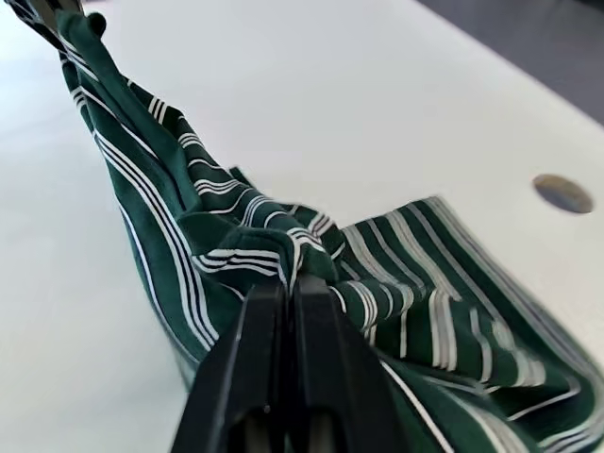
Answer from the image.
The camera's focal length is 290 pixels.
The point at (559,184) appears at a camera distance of 0.240 metres.
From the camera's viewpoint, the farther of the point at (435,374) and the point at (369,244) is the point at (369,244).
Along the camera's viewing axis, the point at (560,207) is 0.227 metres out.
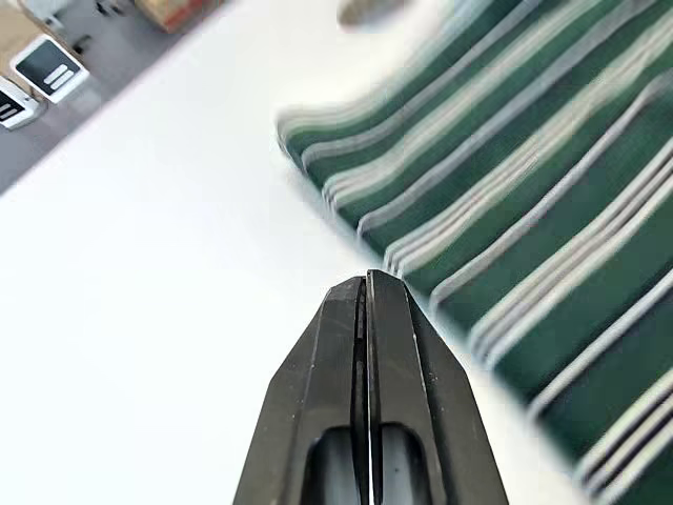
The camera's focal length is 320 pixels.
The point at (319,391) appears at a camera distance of 0.058 metres.
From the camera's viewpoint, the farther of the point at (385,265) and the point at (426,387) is the point at (385,265).
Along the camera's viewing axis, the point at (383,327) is 0.068 metres out.
